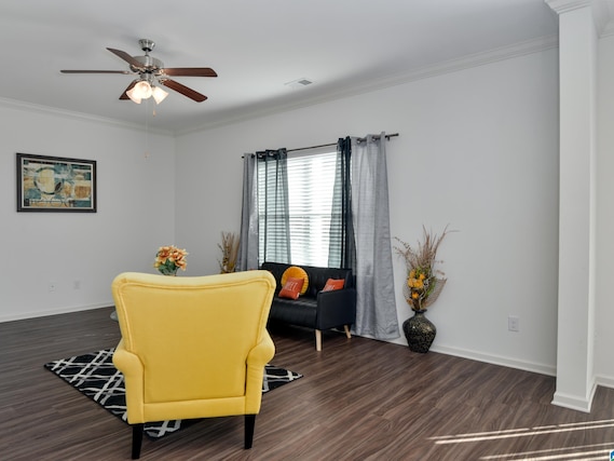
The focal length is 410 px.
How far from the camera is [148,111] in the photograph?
223 inches

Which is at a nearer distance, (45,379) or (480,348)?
(45,379)

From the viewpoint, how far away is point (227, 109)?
559 cm

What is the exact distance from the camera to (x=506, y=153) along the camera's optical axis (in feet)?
12.2

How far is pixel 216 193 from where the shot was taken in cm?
634

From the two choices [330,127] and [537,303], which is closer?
[537,303]

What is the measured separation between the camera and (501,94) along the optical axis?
3761 millimetres

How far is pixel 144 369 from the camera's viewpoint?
2.11 metres

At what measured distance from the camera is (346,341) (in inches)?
174

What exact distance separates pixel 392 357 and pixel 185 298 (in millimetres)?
2444

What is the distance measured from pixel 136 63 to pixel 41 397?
256cm

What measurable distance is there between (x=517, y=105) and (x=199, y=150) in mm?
4581

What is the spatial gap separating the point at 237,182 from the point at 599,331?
453 cm

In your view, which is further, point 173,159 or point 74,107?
point 173,159

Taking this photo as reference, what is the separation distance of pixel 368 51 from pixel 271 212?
241cm

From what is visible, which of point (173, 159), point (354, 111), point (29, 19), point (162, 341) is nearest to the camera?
point (162, 341)

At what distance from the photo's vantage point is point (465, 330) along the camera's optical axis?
12.9 ft

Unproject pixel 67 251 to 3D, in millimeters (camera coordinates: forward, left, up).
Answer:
(5622, 3326, -284)

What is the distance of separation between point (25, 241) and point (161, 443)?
4176 millimetres

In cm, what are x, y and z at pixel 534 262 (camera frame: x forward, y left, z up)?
(358, -192, -27)

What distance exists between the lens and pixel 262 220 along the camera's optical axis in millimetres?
5559

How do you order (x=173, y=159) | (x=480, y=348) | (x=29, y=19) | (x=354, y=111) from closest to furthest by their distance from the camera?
(x=29, y=19), (x=480, y=348), (x=354, y=111), (x=173, y=159)

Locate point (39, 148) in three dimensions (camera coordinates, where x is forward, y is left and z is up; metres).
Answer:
(5.34, 3.54, 1.08)
